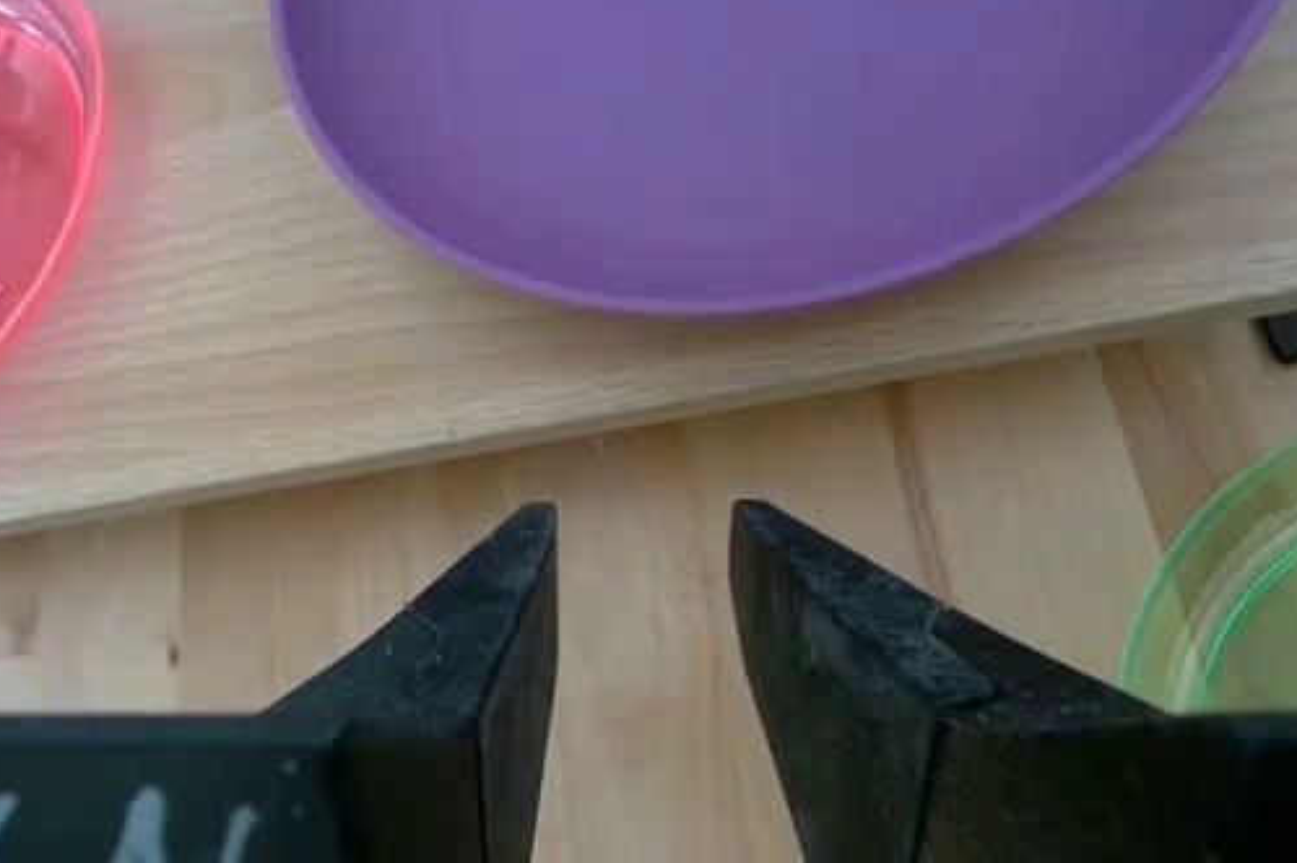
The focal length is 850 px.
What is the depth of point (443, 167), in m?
0.18
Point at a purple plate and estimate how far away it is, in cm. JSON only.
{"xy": [679, 120], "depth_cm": 18.2}
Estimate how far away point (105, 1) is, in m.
0.24
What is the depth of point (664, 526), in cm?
19.8
